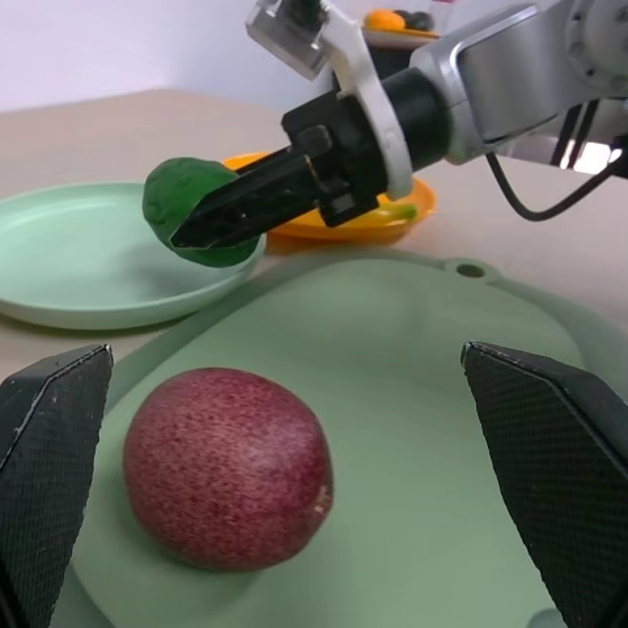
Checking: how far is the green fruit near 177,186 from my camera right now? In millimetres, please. 272
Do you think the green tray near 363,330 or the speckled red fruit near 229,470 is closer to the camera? speckled red fruit
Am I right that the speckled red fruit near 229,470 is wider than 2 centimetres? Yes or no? yes
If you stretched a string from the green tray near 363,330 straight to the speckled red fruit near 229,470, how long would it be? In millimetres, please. 164
